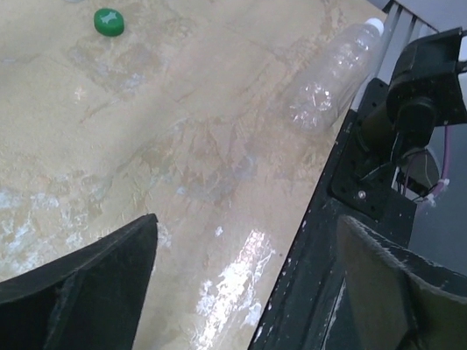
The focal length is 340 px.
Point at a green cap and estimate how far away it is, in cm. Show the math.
Location: (108, 20)
Edges: (94, 22), (123, 22)
Size in pixels = 123 − 94 = 29 px
True size ≈ 2.9 cm
Distance = focal length × true size ÷ size in pixels = 340 × 2.9 ÷ 29 = 34.0 cm
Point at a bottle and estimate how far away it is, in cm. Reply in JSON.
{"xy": [322, 91], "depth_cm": 36.0}
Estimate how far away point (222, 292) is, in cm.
30.5
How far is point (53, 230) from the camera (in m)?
0.28
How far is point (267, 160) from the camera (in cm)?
37.4
